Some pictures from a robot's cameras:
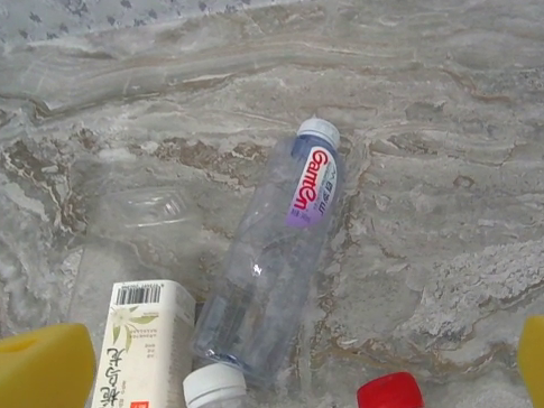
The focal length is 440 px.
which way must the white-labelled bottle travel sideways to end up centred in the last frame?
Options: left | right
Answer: right
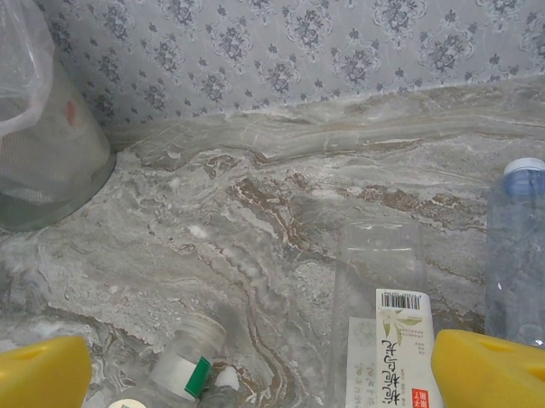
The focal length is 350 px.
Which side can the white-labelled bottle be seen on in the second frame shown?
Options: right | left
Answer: left
